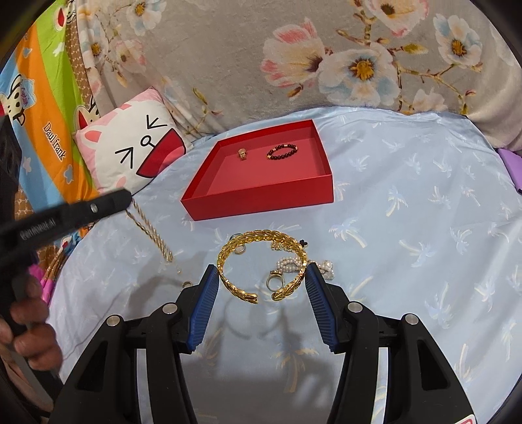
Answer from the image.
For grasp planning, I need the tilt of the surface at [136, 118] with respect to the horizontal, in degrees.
51 degrees
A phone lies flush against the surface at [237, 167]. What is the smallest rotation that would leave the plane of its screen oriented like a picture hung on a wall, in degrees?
87 degrees
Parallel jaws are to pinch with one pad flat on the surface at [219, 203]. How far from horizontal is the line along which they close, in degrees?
2 degrees
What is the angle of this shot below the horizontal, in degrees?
39 degrees
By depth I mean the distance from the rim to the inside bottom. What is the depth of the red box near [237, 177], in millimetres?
46mm
